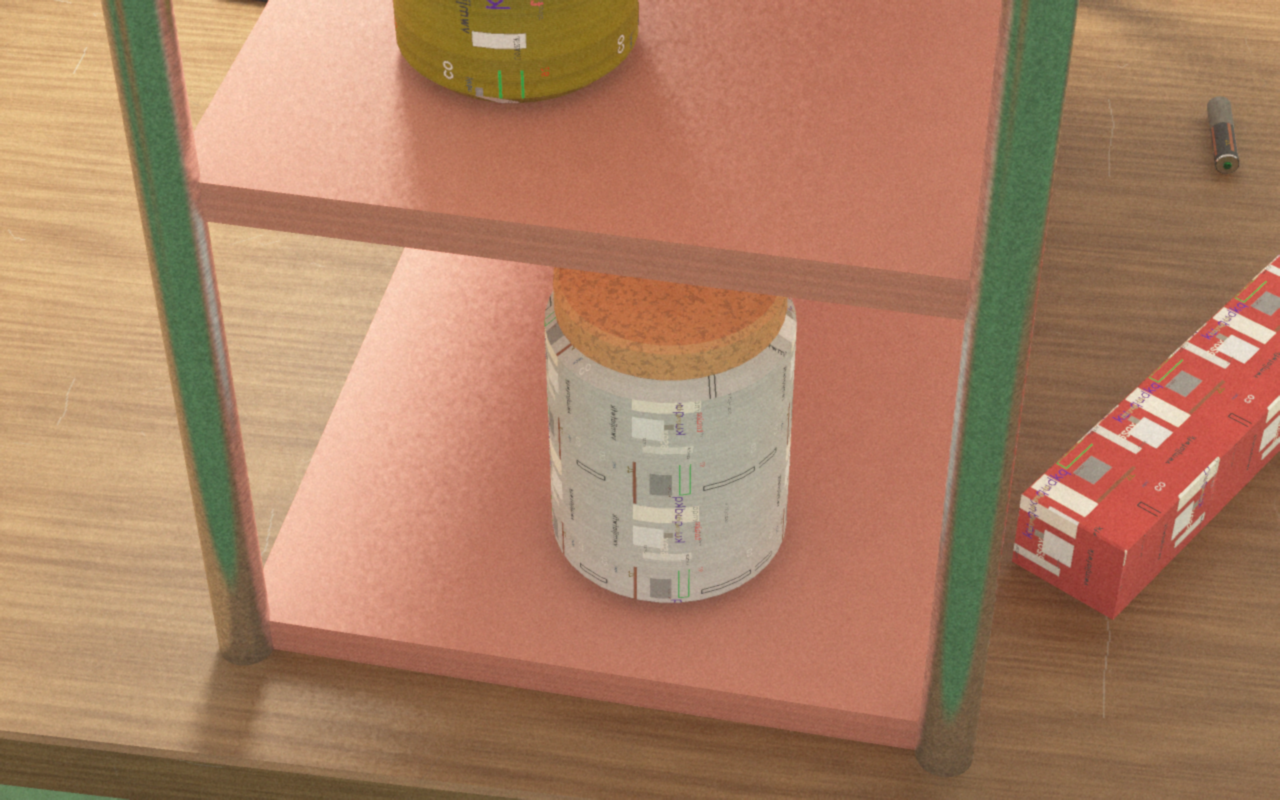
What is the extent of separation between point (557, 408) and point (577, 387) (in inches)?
0.91

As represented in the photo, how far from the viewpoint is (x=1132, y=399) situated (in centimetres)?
89.8

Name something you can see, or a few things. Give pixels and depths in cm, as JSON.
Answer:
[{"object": "jar", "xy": [668, 431], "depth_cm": 78.9}]

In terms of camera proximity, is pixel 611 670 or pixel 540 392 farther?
pixel 540 392

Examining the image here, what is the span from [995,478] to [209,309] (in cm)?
24.5

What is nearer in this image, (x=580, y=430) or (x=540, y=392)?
(x=580, y=430)

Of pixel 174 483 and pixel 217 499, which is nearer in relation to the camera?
pixel 217 499

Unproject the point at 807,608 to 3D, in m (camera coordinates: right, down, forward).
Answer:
(0.059, 0.073, 0.851)

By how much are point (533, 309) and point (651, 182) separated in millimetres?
260

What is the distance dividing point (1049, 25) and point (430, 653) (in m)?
0.343

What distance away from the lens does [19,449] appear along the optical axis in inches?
36.73

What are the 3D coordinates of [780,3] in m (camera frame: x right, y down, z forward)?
(0.045, -0.128, 0.785)

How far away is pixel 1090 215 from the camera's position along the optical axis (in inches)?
40.80

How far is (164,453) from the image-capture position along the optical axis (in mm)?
931

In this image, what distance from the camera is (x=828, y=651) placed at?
83.6 centimetres

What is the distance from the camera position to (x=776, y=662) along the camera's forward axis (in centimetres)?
83.2

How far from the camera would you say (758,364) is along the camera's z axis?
79.0cm

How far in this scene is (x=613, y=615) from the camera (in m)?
0.849
